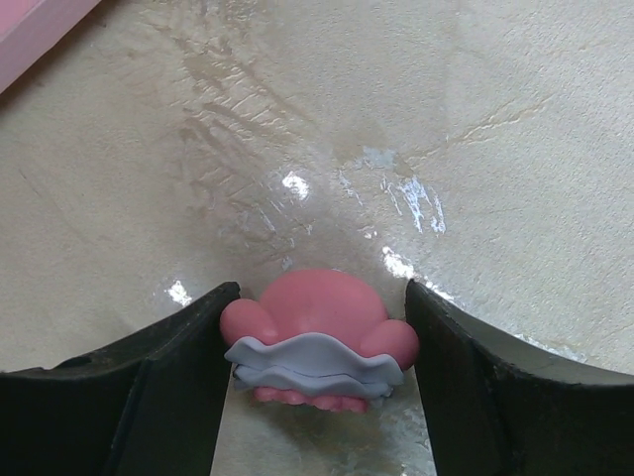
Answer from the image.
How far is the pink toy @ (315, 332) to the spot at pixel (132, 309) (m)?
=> 0.093 meters
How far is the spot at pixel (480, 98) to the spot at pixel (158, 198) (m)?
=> 0.138 meters
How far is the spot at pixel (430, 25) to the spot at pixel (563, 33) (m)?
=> 0.053 meters
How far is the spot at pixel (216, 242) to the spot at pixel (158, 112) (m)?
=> 0.061 meters
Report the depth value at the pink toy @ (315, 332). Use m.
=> 0.106 meters
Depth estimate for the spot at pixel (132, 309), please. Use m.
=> 0.159 meters
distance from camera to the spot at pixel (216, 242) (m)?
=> 0.159 meters
